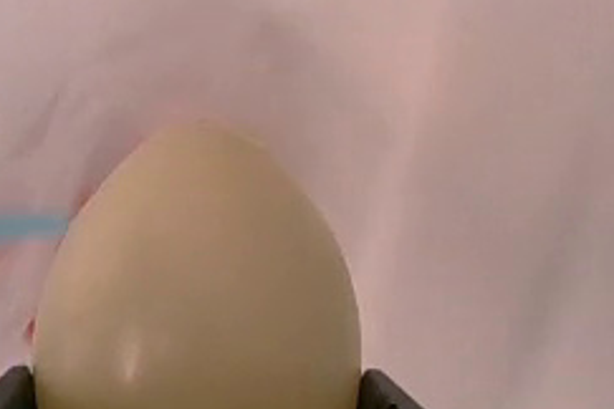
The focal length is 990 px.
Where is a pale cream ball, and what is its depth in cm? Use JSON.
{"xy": [198, 342], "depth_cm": 13.4}
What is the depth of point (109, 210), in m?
0.146
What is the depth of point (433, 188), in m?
0.380
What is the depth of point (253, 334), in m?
0.137
